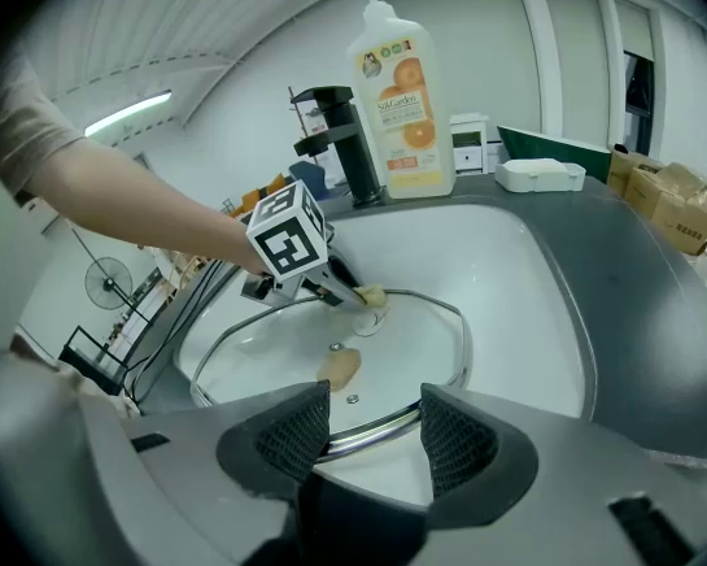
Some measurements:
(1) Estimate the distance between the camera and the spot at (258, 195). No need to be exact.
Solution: The depth is 3.27 m.
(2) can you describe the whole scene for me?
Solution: a gripper is reaching over a white sink that holds a clear, metal-rimmed lid with a tan piece on it. someone's arm comes in from the left with another gripper that has a black and white marker cube on it. a big bottle with oranges on its label stands behind the sink, and there's a fan and some cardboard boxes in the background.
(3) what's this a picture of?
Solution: it's a gripper's view of a sink with a metal-rimmed clear lid in it, while a person works over it with a second gripper.
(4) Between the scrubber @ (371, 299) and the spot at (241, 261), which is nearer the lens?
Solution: Should be the spot at (241, 261).
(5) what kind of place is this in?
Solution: it's a white sink set in a dark counter, inside a room with pale walls.
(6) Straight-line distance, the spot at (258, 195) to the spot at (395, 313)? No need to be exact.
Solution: Close to 3.82 m.
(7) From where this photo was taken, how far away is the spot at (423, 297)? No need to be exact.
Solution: Around 0.30 m.
